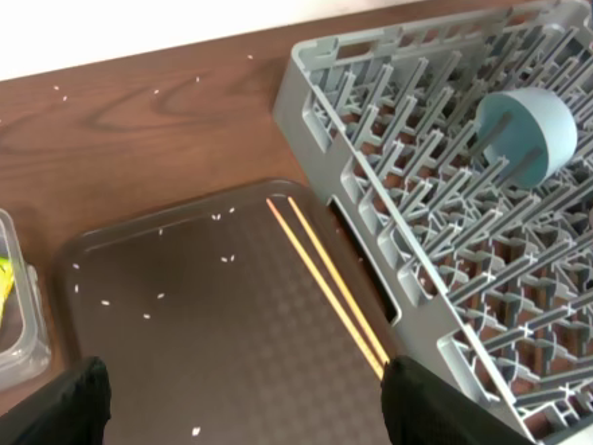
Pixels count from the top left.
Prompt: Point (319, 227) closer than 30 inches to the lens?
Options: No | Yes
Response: Yes

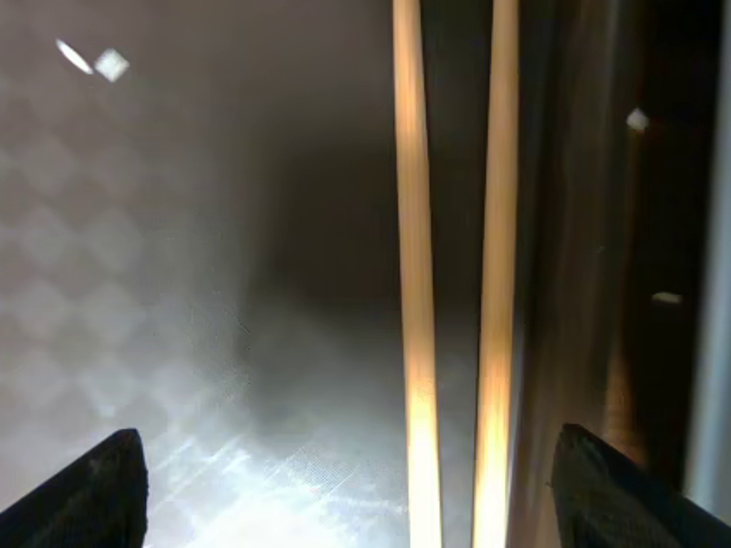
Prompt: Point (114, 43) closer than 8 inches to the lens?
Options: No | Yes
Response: Yes

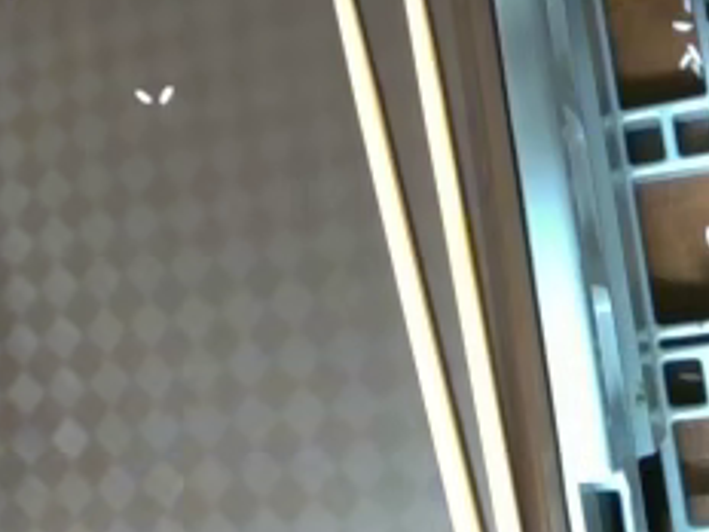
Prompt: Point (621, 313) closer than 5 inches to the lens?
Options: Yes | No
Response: No

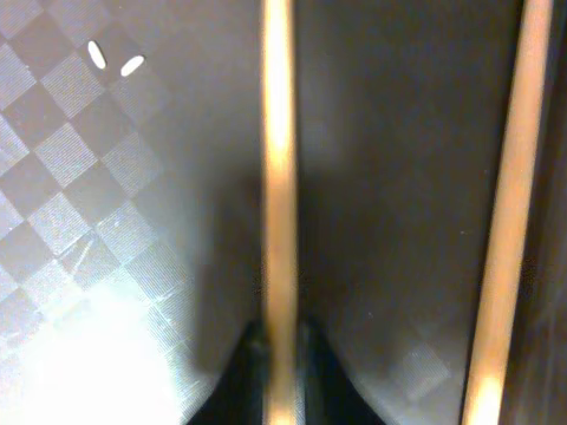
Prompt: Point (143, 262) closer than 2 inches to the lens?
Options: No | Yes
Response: No

